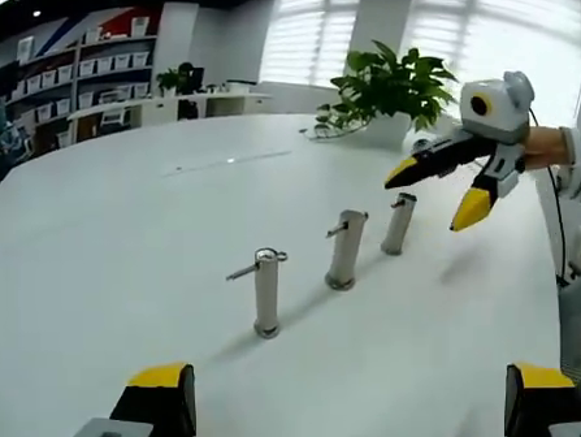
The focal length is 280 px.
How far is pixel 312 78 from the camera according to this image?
3.222m

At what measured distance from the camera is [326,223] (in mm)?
324

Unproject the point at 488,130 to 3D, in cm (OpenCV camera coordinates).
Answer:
(20.5, -10.3, 22.9)

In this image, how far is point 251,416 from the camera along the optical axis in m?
0.121

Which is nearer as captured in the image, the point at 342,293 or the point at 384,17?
the point at 342,293

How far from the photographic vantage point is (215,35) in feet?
14.632

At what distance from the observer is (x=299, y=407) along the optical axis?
12.7cm

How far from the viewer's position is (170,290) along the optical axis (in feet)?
0.668

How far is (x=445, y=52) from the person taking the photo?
1.880 metres

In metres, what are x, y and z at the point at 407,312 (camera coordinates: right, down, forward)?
(0.094, 0.077, 0.199)

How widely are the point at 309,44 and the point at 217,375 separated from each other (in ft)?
12.544

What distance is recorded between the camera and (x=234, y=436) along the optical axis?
4.30 inches

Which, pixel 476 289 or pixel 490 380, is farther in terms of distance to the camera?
pixel 476 289

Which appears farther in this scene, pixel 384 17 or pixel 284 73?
pixel 284 73

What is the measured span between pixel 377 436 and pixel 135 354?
0.519ft

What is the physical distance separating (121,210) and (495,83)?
462 mm

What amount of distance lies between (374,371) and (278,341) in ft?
0.219
